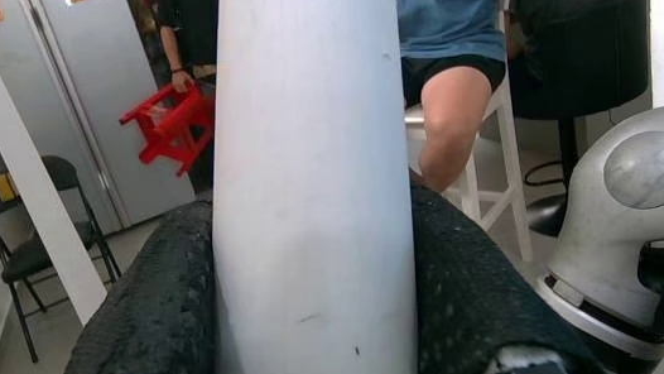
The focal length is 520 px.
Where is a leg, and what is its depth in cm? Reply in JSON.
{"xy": [457, 94], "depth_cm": 103.3}
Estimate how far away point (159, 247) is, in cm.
7.7
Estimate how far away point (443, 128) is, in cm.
102.9
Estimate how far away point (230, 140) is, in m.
0.079
